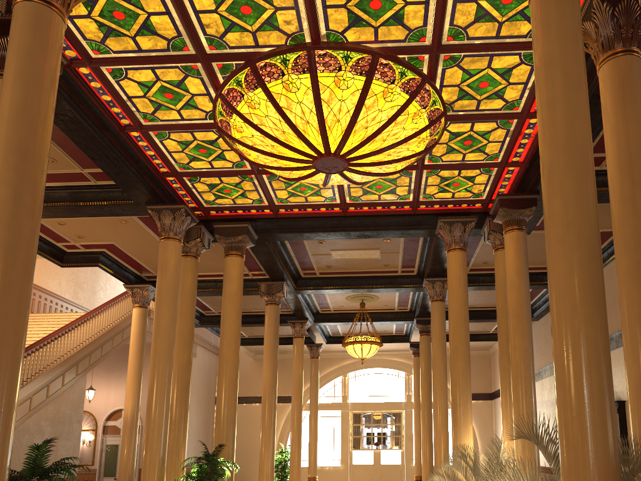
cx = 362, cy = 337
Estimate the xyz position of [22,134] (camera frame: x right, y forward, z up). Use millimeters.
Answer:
(-2453, 3880, 1443)

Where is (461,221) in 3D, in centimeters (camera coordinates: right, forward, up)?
(166, 940, 200)

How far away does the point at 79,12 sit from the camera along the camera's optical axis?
5273 mm

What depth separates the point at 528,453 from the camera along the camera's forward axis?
7918 mm

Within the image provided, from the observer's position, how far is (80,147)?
7.10 meters

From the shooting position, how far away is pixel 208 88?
641 cm

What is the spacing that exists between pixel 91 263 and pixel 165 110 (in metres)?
6.14

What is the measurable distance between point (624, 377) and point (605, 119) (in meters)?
7.78

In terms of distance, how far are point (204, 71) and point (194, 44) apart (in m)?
0.50

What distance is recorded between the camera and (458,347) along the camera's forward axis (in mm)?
9102

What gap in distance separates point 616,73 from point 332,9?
271 cm

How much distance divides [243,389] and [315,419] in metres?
6.46

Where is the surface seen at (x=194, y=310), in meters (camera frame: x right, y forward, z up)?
(-2.97, 9.59, 0.47)

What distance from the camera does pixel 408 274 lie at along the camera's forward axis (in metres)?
13.5

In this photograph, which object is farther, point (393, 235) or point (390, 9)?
point (393, 235)

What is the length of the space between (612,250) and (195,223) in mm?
8544

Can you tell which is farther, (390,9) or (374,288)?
(374,288)

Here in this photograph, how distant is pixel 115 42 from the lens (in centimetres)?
566

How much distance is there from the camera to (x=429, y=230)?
9.98 meters

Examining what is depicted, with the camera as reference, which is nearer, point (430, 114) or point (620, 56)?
point (620, 56)

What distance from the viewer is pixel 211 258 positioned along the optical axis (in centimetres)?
1224

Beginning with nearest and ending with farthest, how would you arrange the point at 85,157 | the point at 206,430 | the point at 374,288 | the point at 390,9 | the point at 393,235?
the point at 390,9
the point at 85,157
the point at 393,235
the point at 374,288
the point at 206,430

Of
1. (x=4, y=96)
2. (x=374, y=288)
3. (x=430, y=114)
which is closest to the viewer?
(x=4, y=96)
